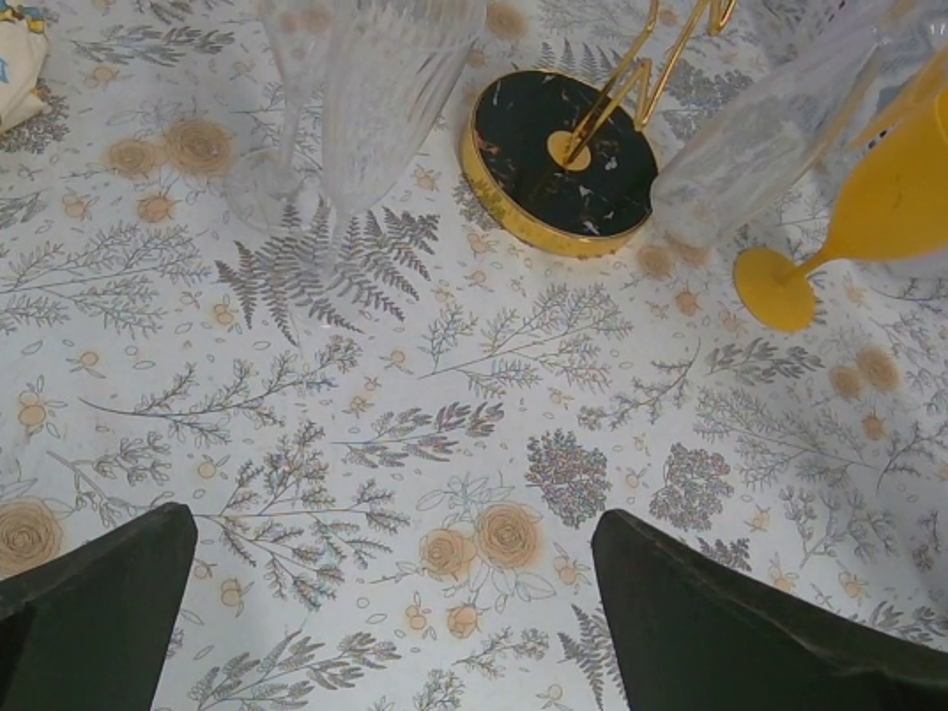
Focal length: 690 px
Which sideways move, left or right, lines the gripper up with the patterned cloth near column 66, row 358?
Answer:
Left.
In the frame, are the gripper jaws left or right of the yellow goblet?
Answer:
Left.
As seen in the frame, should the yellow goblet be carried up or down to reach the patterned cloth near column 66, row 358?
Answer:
Down.
